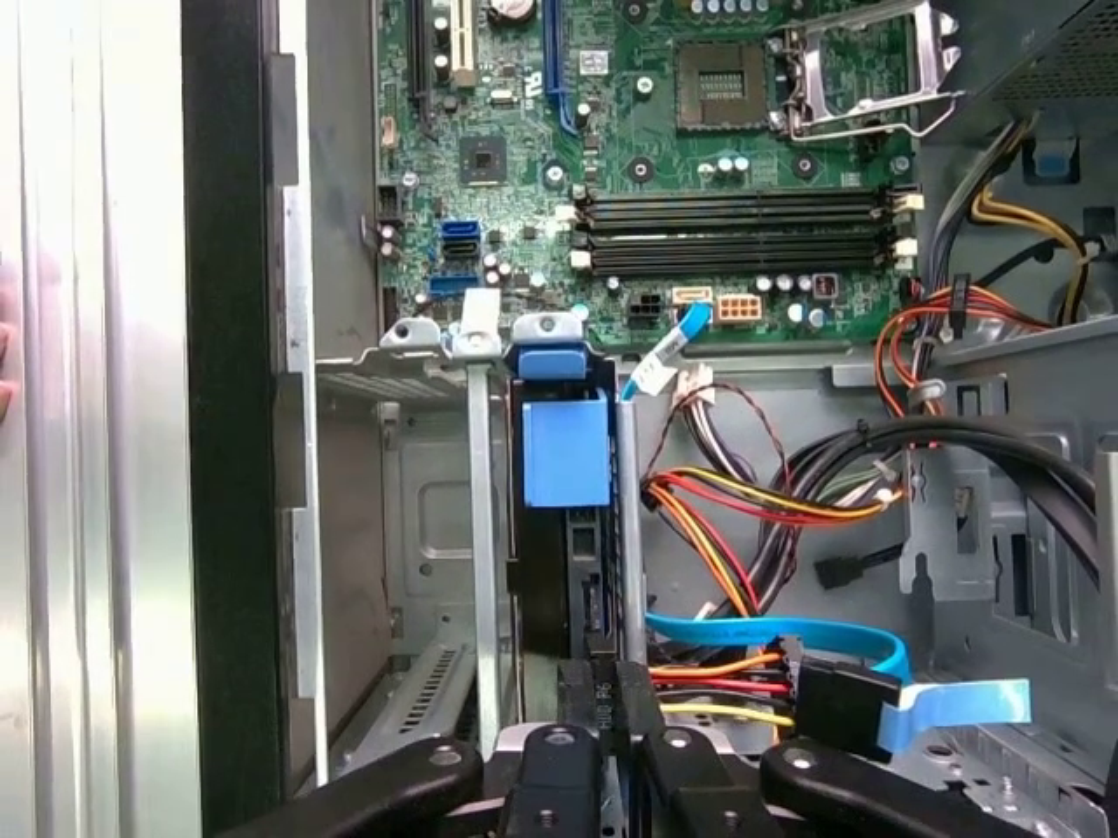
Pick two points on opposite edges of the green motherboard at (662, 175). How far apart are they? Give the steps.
Real size ≈ 24.7 cm
Opposite edges: (379, 175), (912, 175)
Size in the image = 912 - 379 = 533 px
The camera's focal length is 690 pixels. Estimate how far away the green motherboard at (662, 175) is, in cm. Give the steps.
Depth = focal length · real size / size in the image = 690 · 24.7 / 533 = 32.0 cm
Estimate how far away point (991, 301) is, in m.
0.279
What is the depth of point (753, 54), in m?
0.317
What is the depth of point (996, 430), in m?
0.241
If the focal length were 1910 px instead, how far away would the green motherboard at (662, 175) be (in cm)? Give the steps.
Depth = focal length · real size / size in the image = 1910 · 24.7 / 533 = 88.5 cm
